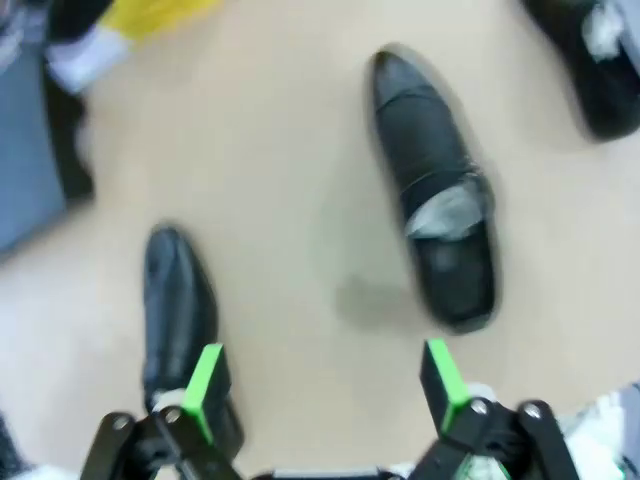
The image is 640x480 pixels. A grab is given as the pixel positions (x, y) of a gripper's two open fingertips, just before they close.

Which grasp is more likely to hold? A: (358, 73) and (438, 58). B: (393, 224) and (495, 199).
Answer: B

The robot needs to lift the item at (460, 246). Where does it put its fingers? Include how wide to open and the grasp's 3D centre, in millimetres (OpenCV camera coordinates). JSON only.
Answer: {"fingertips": [[387, 207], [489, 176]], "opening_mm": 90, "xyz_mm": [96, -45, 280]}

